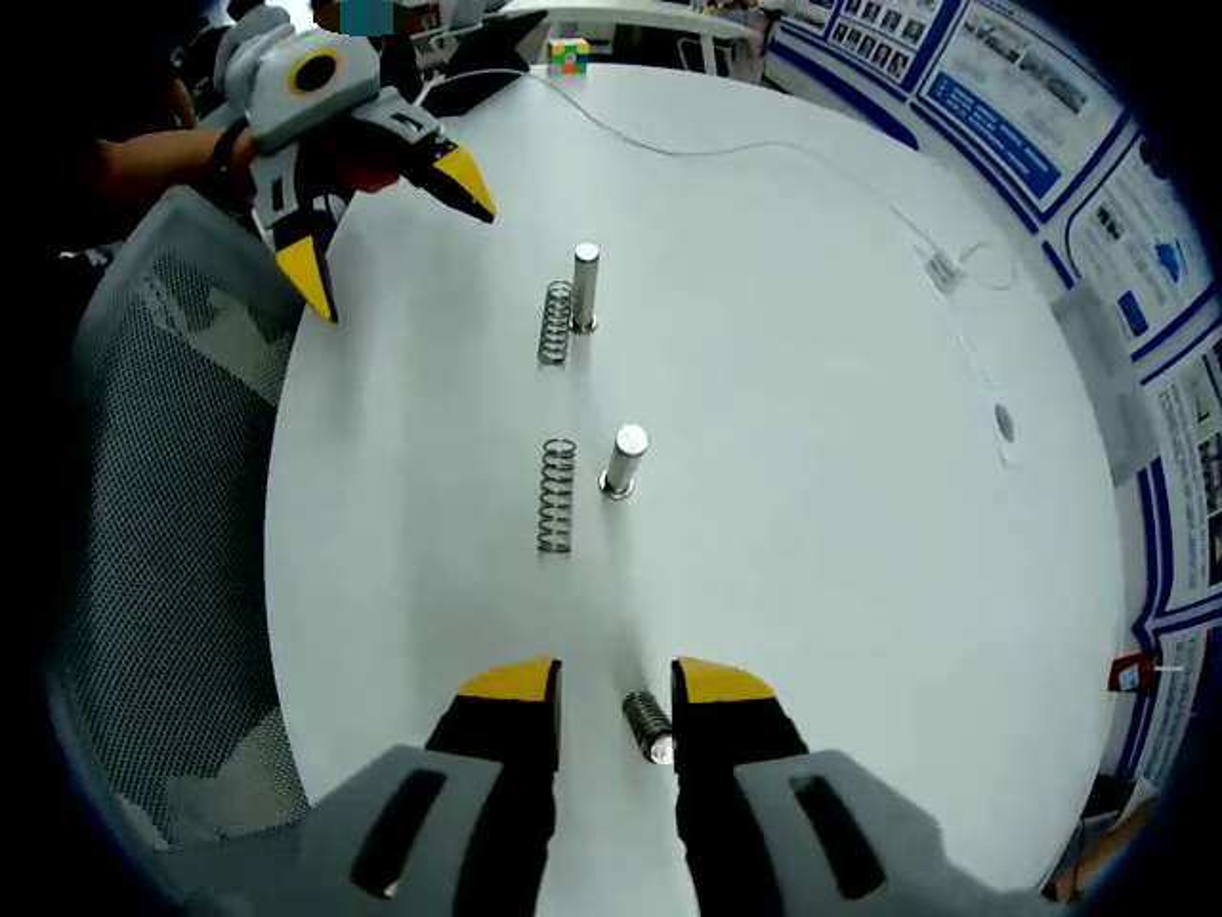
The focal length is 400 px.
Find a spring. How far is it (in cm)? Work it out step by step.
Pixel: (554, 539)
Opposite edges: (553, 553), (559, 440)
Apparent size = √((559 - 553)² + (553 - 440)²) = 113 px
Real size ≈ 5.5 cm
Distance = focal length · real size / apparent size = 400 · 5.5 / 113 = 19.5 cm
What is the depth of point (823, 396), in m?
0.224
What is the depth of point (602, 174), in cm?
27.0
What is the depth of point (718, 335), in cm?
22.7
